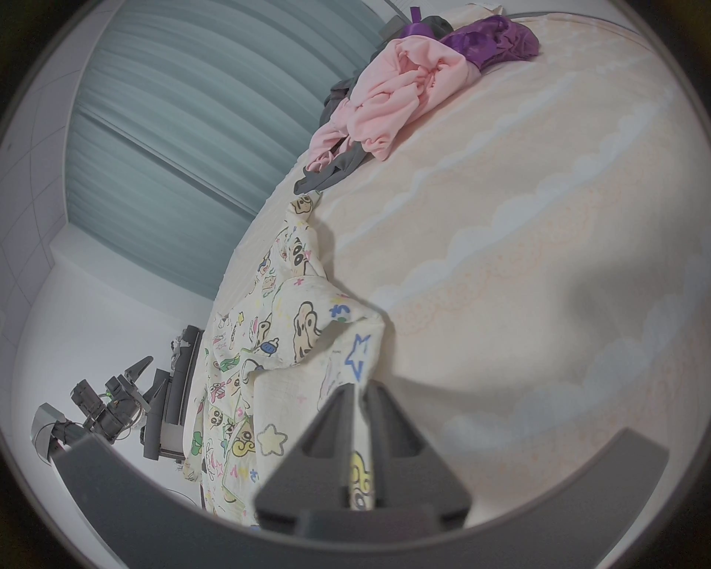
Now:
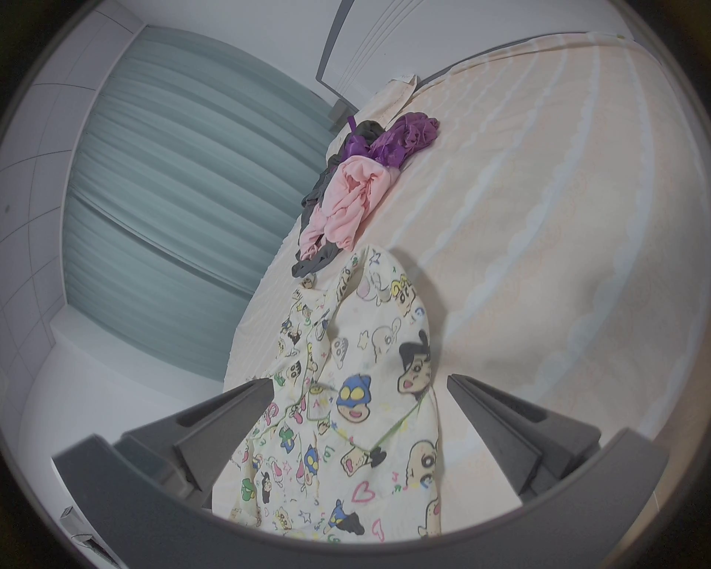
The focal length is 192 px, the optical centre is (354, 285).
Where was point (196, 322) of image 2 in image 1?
[196, 240]
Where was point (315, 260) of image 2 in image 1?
[326, 172]
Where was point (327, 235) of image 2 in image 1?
[351, 130]
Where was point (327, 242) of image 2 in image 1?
[348, 147]
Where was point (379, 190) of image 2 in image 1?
[448, 83]
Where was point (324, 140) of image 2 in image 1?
[369, 58]
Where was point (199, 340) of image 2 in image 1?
[198, 258]
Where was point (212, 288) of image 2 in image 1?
[216, 205]
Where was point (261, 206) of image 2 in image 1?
[281, 120]
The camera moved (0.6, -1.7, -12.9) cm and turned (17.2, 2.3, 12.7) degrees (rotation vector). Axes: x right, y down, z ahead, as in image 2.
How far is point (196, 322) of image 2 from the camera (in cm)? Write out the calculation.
Same point in image 1: (196, 240)
Lens distortion: too large to triangulate
Estimated depth: about 164.8 cm
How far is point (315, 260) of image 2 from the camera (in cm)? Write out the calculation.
Same point in image 1: (326, 172)
Lens distortion: too large to triangulate
Estimated depth: about 44.5 cm
